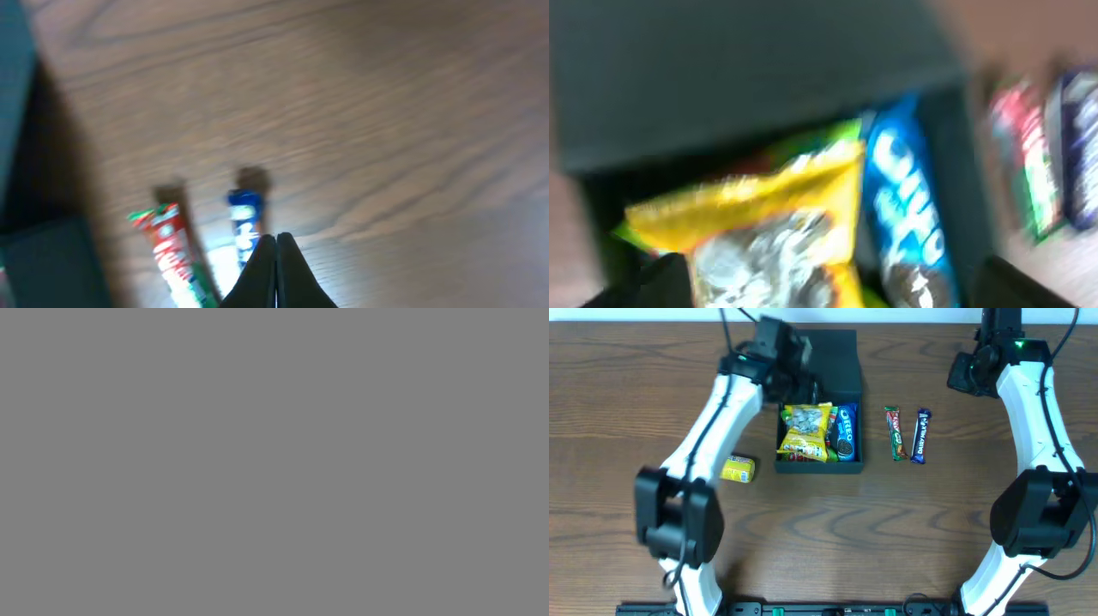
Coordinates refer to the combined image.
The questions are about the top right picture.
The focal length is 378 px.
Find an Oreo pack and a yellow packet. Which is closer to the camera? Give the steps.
Oreo pack: pixel (911, 221), depth ~ 24.0 cm
Yellow packet: pixel (768, 269), depth ~ 19.1 cm
Compare the depths: 19.1 < 24.0
Closer to the camera: yellow packet
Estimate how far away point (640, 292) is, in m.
0.073
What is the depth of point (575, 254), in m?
0.216
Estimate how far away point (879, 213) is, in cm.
24.3
